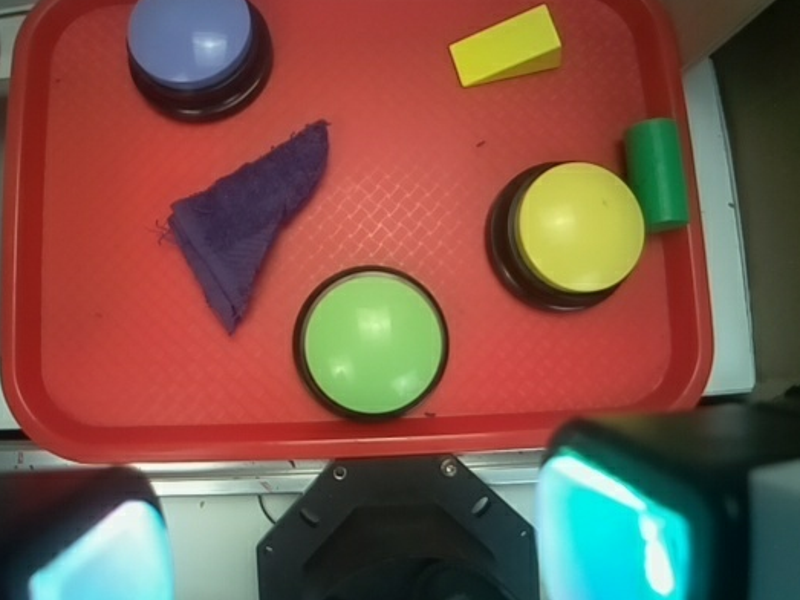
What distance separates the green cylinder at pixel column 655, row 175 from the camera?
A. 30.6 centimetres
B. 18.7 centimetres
A
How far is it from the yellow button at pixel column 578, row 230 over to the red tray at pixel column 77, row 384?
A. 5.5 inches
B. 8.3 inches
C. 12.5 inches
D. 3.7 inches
C
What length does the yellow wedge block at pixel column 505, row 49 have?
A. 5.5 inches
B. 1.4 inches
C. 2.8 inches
C
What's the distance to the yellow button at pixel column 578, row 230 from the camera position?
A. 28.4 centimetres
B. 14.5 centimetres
A
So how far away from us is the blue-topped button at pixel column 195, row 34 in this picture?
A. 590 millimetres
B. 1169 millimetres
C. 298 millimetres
C
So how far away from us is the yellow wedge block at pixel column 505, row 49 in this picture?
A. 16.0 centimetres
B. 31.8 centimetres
B
